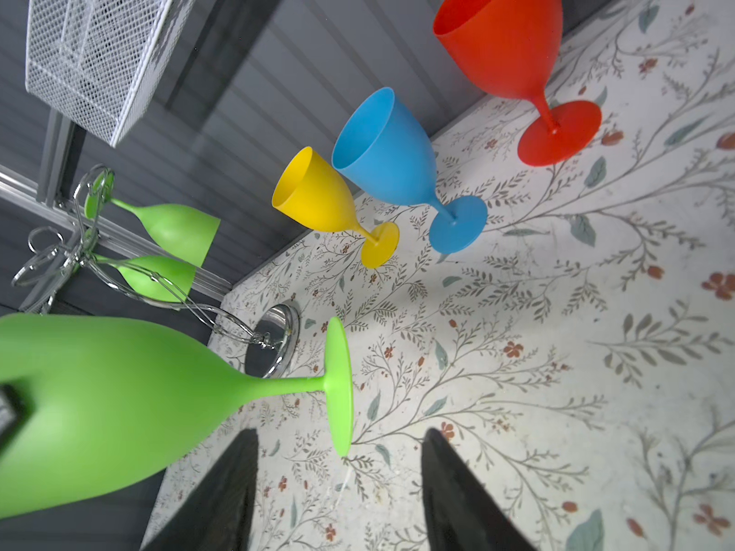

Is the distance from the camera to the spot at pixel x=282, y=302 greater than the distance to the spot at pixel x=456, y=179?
yes
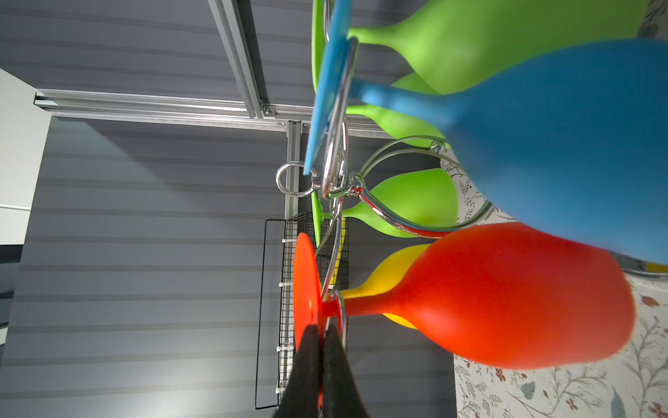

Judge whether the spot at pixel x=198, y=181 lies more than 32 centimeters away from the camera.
yes
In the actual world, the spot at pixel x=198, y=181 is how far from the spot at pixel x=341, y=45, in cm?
57.3
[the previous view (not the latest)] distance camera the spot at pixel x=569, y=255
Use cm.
28.2
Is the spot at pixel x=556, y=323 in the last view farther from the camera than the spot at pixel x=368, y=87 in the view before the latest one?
no
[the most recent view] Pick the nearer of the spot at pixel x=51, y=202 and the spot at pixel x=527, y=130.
spot at pixel x=527, y=130
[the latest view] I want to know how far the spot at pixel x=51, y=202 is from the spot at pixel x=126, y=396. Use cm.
42.3
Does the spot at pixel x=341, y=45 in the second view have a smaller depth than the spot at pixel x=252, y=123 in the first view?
yes
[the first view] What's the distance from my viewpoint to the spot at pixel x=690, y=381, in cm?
20.5
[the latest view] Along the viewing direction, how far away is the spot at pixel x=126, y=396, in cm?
47.7
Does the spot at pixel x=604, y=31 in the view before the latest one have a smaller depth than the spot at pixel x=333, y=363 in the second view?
no
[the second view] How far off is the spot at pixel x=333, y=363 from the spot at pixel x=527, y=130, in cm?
9.8
